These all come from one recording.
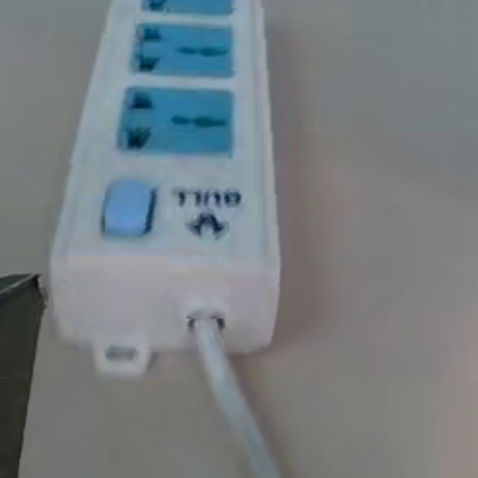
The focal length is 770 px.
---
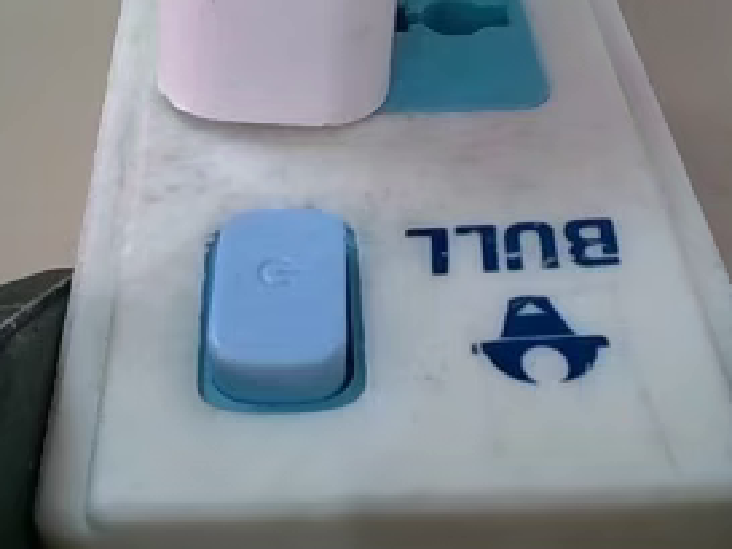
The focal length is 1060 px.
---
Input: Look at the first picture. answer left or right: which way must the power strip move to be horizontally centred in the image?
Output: Right
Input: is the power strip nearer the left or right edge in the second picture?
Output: Right
